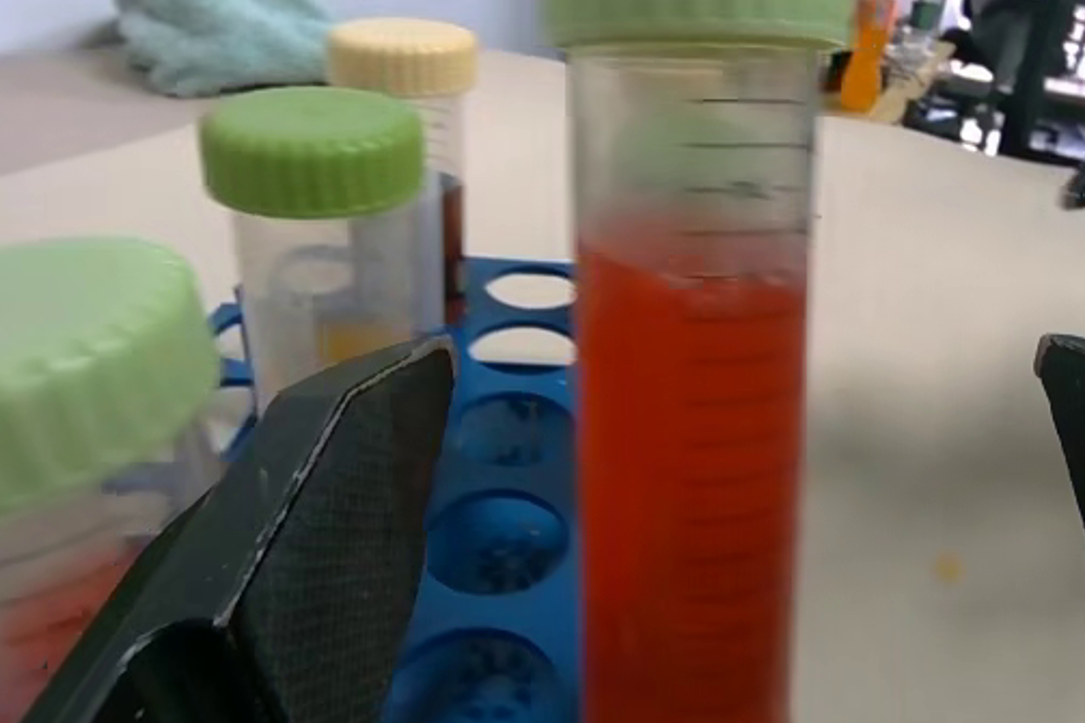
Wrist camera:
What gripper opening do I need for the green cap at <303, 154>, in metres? 0.034
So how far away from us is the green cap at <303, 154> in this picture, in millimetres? 133
